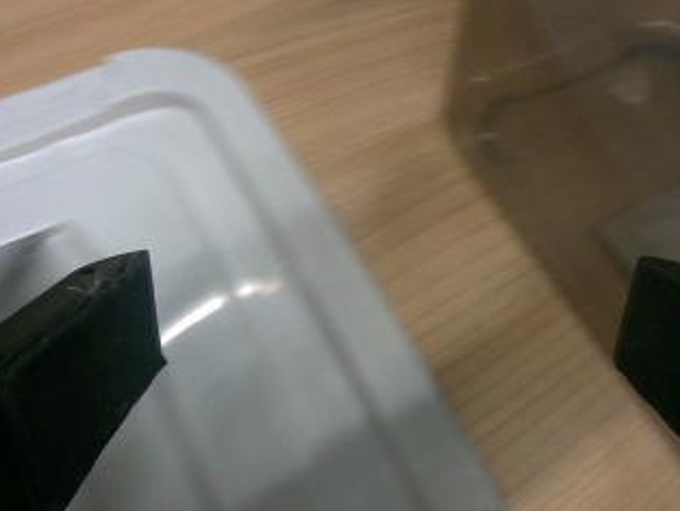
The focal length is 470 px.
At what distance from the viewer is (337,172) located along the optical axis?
0.533ft

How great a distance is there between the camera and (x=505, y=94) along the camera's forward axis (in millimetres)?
181

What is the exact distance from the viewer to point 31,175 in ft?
0.514

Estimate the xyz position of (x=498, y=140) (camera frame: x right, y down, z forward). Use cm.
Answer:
(5.8, -4.2, 17.1)

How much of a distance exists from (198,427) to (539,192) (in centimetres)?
13.2

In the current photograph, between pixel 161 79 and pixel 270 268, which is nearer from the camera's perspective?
pixel 270 268

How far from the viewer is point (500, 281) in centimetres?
14.8

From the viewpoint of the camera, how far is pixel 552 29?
0.648 feet

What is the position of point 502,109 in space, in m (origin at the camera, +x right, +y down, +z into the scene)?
(0.062, -0.055, 0.177)

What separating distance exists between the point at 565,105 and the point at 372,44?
0.079m

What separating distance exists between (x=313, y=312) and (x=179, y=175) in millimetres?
66

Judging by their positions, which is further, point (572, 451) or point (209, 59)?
point (209, 59)

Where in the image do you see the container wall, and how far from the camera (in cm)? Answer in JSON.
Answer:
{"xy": [578, 157], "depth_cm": 16.9}

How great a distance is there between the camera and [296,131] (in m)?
0.169

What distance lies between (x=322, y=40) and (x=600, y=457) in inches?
6.81

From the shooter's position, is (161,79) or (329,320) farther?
(161,79)

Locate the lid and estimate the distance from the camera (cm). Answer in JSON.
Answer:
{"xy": [101, 179], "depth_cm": 15.7}

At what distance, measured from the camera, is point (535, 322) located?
143 mm

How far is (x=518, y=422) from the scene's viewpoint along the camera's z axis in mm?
131
